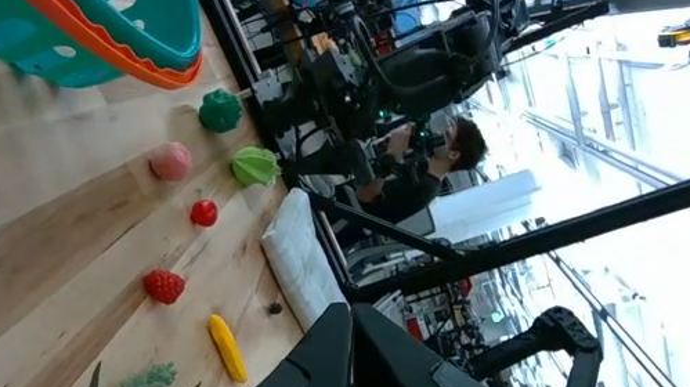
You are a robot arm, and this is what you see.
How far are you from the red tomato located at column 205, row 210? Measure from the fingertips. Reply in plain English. The distance from the fingertips to the red tomato located at column 205, row 210 is 33.7 cm.
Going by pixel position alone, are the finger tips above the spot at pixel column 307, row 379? Yes.
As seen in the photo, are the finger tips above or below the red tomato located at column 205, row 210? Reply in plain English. The finger tips appear below the red tomato located at column 205, row 210 in the photo.
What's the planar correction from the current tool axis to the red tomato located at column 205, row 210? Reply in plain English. To center the red tomato located at column 205, row 210 on the tool axis, the gripper moves 11.6 cm to the left and 5.5 cm down.
